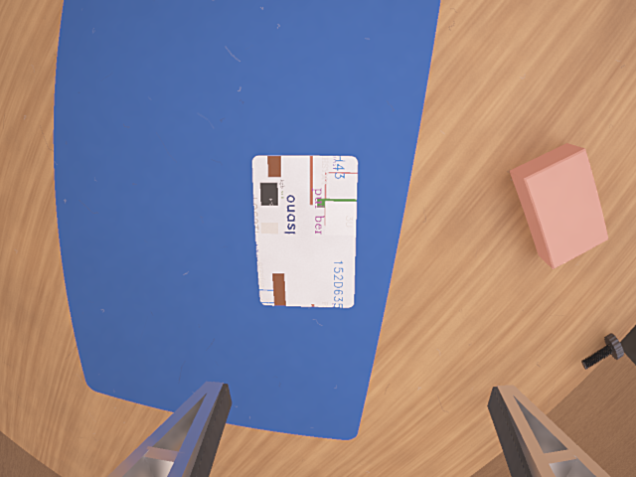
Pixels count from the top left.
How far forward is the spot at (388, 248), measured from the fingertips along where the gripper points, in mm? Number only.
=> 140
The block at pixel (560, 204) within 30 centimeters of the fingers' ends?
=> Yes.
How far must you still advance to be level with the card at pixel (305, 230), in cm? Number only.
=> 13.9
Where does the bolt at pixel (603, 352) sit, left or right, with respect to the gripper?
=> right
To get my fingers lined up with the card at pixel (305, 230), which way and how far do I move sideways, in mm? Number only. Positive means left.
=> 27
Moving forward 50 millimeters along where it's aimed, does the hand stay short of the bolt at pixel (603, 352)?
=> Yes.
